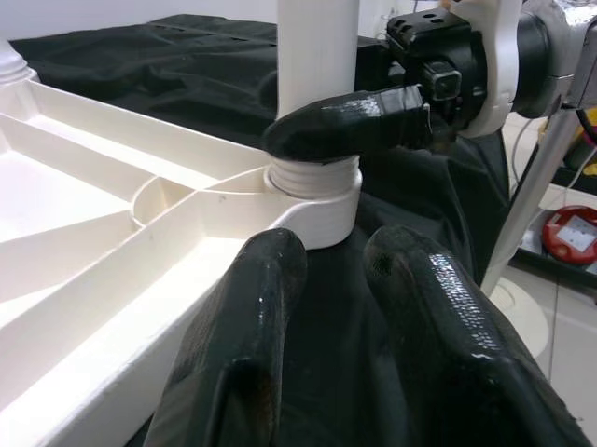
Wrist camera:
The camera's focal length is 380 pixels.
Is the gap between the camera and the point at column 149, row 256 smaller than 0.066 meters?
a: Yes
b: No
b
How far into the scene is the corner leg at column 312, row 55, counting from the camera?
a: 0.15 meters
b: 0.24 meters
a
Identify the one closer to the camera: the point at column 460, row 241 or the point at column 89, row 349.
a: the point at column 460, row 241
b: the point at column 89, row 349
b
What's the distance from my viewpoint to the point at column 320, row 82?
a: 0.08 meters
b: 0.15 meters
b
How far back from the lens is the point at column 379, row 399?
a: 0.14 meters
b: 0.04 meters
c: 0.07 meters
a
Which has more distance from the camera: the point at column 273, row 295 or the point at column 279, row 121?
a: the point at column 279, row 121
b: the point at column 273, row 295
a
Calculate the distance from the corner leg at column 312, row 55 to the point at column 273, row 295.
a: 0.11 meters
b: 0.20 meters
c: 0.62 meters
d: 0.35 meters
a
